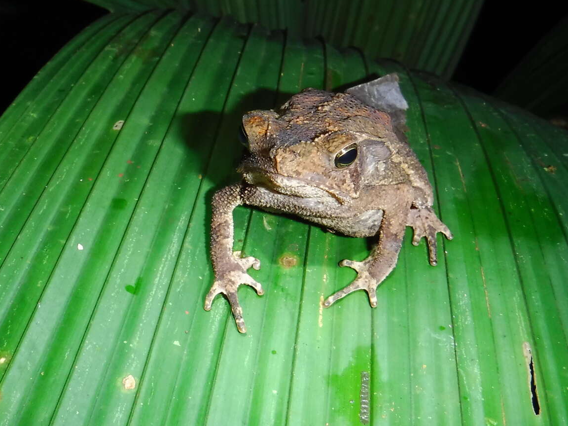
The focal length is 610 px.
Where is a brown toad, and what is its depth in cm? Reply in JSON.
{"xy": [329, 182], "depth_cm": 10.4}
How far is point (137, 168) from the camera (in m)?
0.104
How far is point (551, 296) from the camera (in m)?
0.097
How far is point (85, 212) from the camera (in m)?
0.097
